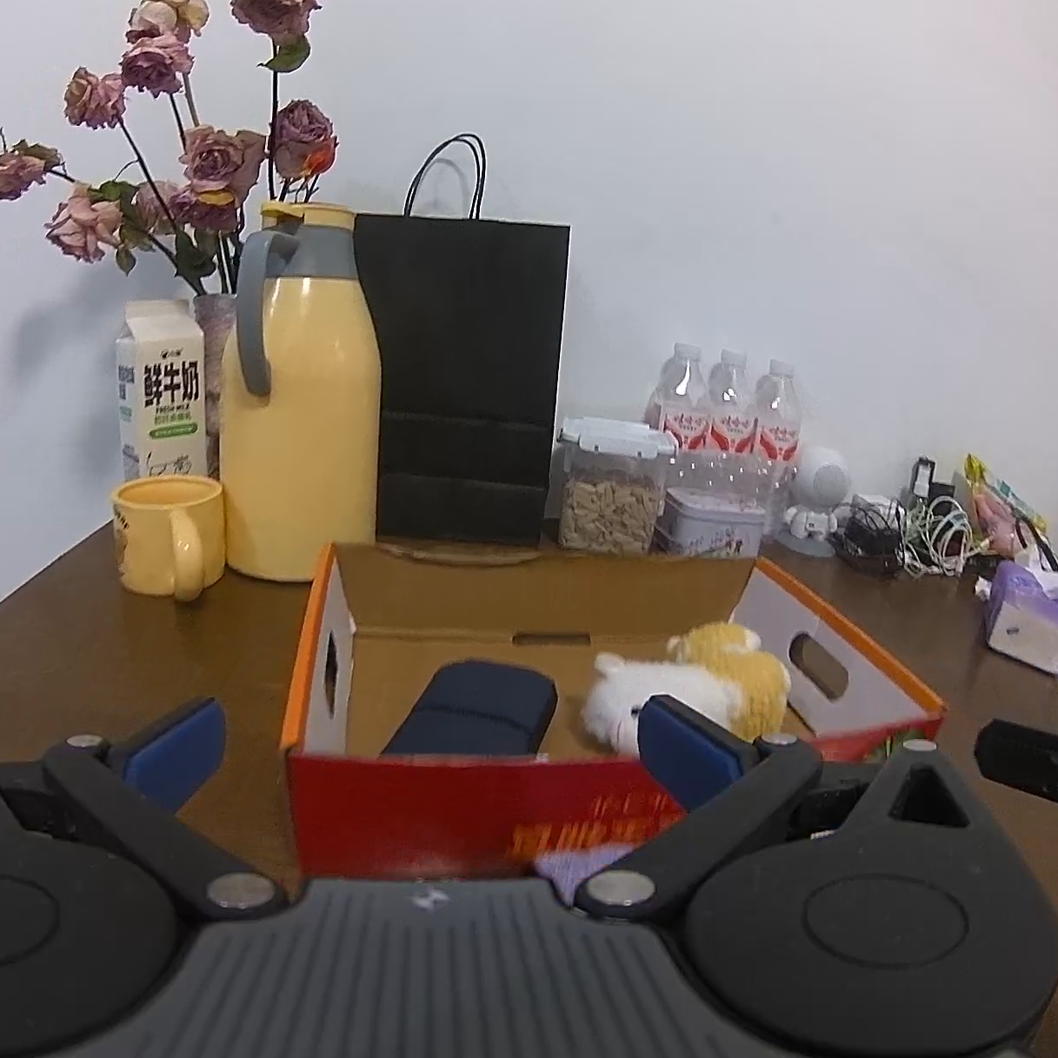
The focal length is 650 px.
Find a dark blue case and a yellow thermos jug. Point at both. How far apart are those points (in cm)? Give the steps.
Dark blue case: pixel (482, 703), depth ~ 33.6 cm
Yellow thermos jug: pixel (296, 412), depth ~ 49.2 cm
Offset in the image plane ~ 22.8 cm
Depth offset = 49.2 - 33.6 = 15.6 cm
Straight-line distance = sqrt(offset in the image plane**2 + depth offset**2) = sqrt(22.8**2 + 15.6**2) = 27.6 cm
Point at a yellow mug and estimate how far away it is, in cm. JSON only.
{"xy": [167, 545], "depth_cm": 47.0}
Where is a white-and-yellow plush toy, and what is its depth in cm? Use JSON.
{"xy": [689, 682], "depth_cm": 32.2}
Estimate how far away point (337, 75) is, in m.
0.607
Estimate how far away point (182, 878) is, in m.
0.060
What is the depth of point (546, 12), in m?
0.568
